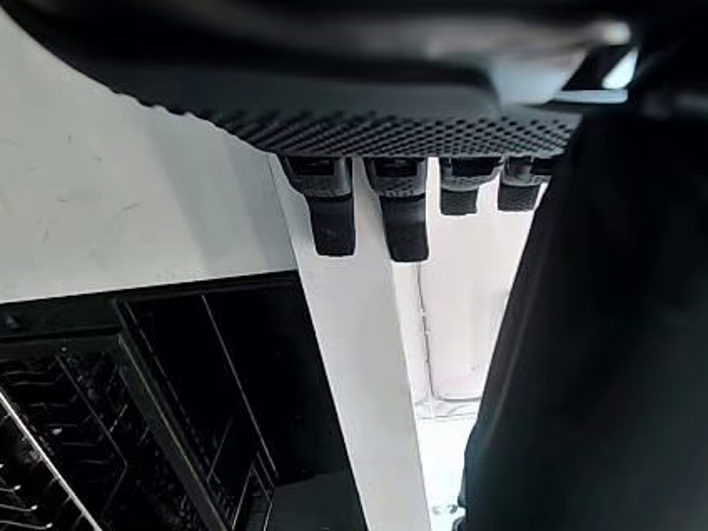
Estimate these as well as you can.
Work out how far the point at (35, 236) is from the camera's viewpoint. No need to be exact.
257 mm.

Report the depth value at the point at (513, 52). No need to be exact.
48 mm.

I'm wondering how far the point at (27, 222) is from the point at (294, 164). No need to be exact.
193 mm.

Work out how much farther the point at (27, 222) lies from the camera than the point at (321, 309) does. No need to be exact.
40 mm.

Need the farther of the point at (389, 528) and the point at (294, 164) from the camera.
The point at (389, 528).

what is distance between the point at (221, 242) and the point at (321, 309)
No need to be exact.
62 mm.

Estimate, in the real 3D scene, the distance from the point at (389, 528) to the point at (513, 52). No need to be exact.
311 mm.

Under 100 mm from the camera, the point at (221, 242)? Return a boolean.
False

